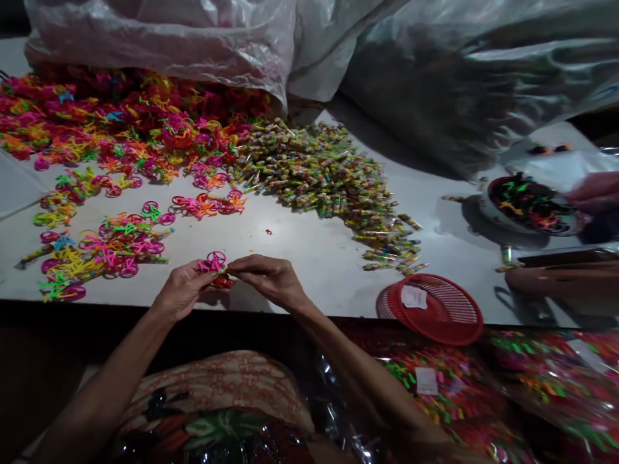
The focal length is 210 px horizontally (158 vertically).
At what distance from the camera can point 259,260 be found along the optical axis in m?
0.277

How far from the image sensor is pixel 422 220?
0.624 meters

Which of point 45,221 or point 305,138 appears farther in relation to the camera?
point 305,138

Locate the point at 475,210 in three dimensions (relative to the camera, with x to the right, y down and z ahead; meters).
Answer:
(0.366, -0.068, 0.680)

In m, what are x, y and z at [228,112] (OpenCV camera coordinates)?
(-0.190, -0.393, 0.475)

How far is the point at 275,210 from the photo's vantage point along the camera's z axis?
0.454m

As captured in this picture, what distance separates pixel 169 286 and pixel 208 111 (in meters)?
0.544

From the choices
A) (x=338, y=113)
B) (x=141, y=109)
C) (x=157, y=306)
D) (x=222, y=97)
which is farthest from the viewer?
(x=338, y=113)

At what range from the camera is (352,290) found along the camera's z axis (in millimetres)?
440

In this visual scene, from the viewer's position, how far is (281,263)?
27.1 centimetres

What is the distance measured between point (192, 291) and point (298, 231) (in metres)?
0.269

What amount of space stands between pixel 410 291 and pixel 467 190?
0.437 metres

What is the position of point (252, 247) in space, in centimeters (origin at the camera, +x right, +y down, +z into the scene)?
(-10.5, 3.9, 38.7)

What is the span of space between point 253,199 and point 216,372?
415 millimetres

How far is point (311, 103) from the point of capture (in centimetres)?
70.7

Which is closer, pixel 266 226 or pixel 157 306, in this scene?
pixel 157 306

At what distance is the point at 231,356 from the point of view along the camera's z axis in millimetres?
315

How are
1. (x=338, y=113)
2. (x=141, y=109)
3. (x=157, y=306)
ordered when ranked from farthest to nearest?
(x=338, y=113) > (x=141, y=109) > (x=157, y=306)

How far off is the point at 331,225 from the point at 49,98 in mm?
781

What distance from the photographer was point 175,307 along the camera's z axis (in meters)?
0.213

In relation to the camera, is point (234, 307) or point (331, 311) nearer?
point (234, 307)

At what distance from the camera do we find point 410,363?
507mm

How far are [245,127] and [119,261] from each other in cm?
47.8
